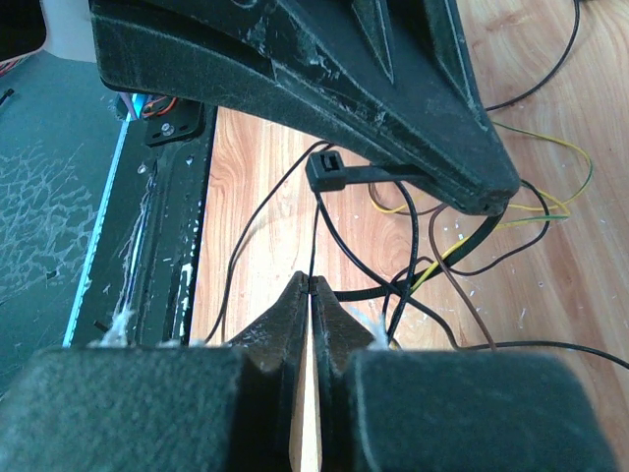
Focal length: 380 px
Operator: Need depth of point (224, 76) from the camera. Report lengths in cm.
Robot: 11 cm
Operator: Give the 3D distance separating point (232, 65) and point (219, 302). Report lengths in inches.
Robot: 9 in
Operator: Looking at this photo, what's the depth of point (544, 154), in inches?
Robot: 11 in
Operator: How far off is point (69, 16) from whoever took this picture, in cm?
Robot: 12 cm
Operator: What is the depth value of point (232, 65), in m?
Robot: 0.11 m
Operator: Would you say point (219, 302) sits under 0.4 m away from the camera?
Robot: Yes
